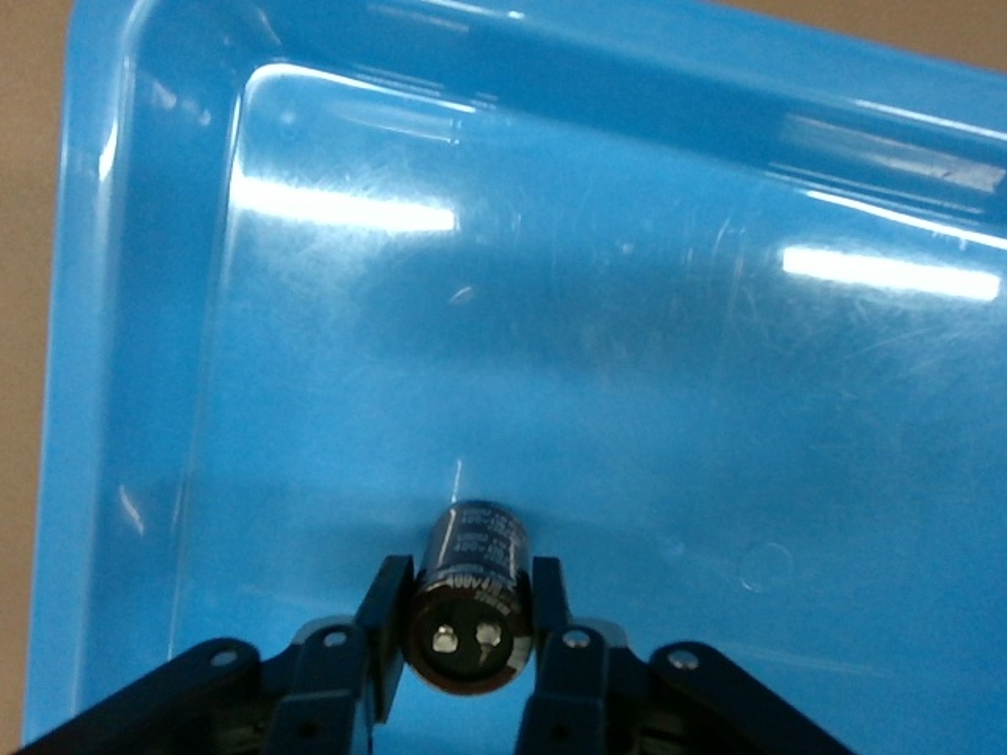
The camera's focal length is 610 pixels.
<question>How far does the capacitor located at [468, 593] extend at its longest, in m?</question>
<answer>0.051 meters.</answer>
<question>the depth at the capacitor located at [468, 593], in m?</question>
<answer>0.135 meters.</answer>
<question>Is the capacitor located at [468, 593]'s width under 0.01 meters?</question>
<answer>No.</answer>
